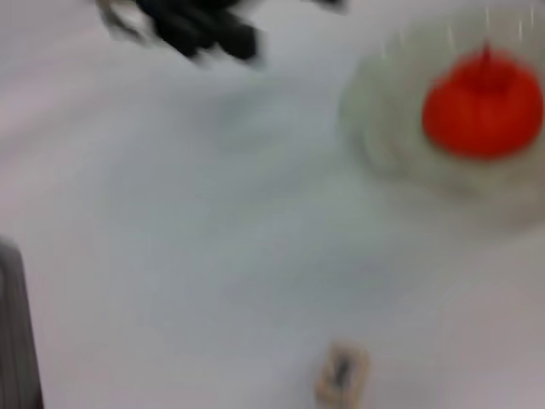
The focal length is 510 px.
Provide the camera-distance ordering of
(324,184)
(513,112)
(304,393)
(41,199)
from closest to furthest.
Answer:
(304,393) < (513,112) < (324,184) < (41,199)

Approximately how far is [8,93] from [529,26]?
0.61 metres

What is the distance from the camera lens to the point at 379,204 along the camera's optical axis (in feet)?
1.30

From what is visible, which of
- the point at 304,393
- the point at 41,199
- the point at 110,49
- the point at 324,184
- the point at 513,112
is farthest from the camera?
the point at 110,49

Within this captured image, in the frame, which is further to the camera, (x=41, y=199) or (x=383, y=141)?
(x=41, y=199)

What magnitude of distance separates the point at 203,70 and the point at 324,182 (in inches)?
10.13

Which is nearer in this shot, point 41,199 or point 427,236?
point 427,236

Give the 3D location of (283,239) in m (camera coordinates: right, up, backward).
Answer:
(0.004, -0.025, -0.394)

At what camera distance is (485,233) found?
1.166 feet

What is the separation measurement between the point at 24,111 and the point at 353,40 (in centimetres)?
40.2

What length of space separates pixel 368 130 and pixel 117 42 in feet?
1.48

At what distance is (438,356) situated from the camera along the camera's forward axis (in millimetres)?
304

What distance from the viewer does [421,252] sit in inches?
14.02

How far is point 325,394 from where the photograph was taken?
11.57 inches

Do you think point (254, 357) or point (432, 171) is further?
point (432, 171)

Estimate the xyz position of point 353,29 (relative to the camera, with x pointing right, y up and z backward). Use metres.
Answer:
(0.086, 0.201, -0.592)

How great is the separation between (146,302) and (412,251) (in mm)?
195

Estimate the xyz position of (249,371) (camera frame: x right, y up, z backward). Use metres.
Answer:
(-0.018, -0.104, -0.325)

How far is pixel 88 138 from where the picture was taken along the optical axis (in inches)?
21.95

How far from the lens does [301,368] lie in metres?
0.32

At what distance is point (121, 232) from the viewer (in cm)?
44.1

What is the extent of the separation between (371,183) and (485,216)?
3.53 inches

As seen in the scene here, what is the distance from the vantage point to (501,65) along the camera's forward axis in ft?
1.21
